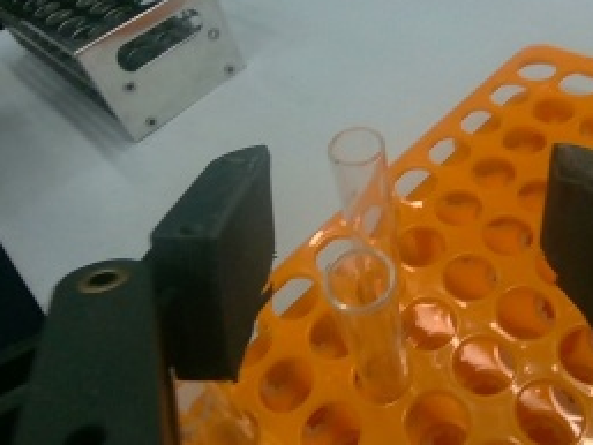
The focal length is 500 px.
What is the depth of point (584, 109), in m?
0.218
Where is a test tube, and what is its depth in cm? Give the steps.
Position in the image: (354, 151)
Opposite edges: (340, 195), (388, 189)
Apparent span = sqrt((388 - 340)**2 + (195 - 189)**2) = 48 px
Physical span ~ 1.3 cm
Depth = focal length * physical span / apparent span = 500 * 1.3 / 48 = 13.5 cm
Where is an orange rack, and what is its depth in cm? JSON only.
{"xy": [522, 397], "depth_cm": 14.6}
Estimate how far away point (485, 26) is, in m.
0.364
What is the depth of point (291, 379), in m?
0.170
